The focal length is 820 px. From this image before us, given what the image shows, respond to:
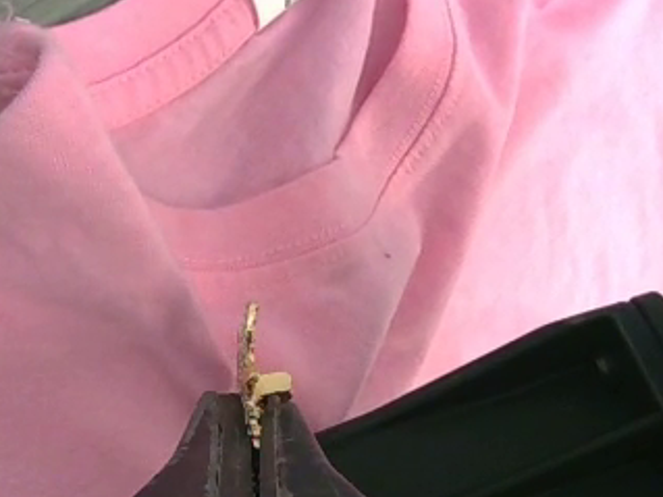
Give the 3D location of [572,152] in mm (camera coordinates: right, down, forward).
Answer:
(92, -36, 325)

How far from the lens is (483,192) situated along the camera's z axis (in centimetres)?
26.0

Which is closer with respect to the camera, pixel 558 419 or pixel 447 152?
pixel 558 419

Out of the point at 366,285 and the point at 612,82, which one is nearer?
the point at 366,285

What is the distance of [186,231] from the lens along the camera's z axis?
0.194 metres

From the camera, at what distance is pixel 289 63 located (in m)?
0.216

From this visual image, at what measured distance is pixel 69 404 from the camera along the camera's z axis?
166mm

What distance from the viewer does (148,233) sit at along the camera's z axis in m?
0.166

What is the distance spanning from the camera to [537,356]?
0.156 m

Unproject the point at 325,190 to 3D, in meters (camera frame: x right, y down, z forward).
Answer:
(-0.002, -0.015, 0.219)

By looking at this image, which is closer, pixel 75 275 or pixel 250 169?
pixel 75 275

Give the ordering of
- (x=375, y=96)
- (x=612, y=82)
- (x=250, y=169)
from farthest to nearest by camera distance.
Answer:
1. (x=612, y=82)
2. (x=375, y=96)
3. (x=250, y=169)

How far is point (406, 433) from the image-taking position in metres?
0.160

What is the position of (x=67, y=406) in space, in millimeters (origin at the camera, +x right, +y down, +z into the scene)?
(-55, 33, 165)

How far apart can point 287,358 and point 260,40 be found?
81 mm

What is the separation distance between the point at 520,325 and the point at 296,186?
0.130m

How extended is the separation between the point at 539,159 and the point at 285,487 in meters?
0.236

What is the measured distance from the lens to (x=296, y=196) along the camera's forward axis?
214mm

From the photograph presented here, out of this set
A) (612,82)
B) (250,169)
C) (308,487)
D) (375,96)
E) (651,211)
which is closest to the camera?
(308,487)

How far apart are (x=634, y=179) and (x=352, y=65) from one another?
0.602 feet

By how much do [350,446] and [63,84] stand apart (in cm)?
8.8

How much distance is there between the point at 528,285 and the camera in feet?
1.015

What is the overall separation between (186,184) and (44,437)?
0.068 metres
